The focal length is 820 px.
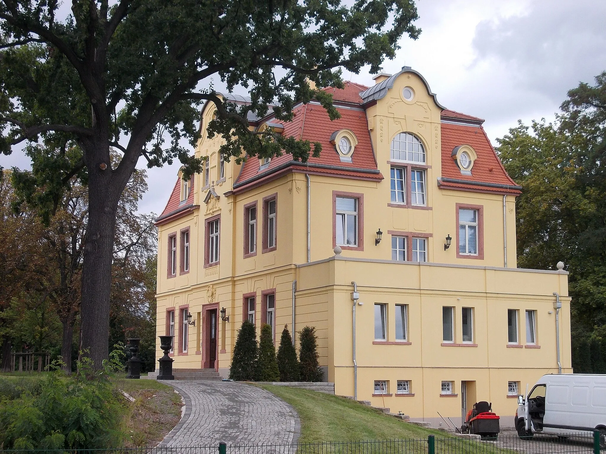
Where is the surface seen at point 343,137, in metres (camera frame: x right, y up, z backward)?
(1.66, 3.64, -33.31)

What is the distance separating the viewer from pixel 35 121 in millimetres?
26062

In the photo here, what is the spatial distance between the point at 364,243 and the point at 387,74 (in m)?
9.94

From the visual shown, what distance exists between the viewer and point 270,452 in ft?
54.6

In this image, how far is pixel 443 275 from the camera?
101ft

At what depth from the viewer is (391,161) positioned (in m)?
34.1

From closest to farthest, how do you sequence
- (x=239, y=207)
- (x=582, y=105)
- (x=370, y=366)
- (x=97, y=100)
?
(x=97, y=100)
(x=370, y=366)
(x=239, y=207)
(x=582, y=105)

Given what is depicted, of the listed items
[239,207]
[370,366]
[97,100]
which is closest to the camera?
[97,100]

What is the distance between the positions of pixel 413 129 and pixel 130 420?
67.9 ft

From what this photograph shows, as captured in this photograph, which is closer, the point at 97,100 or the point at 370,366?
the point at 97,100

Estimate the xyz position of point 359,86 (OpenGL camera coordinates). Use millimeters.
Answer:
(2639, 6608, -38688)

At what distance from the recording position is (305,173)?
31797 millimetres

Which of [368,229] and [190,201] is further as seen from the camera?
[190,201]

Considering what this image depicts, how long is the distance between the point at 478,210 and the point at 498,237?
148cm

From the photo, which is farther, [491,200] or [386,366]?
[491,200]

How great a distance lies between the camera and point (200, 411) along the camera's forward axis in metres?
20.2

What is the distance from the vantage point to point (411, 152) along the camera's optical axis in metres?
34.8

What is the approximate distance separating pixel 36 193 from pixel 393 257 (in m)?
15.2

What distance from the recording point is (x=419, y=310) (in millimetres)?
30000

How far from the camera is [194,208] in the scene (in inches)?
1560

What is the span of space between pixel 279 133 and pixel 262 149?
5.94 feet

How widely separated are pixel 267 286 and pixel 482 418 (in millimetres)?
10954

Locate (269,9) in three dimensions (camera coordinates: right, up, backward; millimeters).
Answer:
(-983, 6321, -23844)
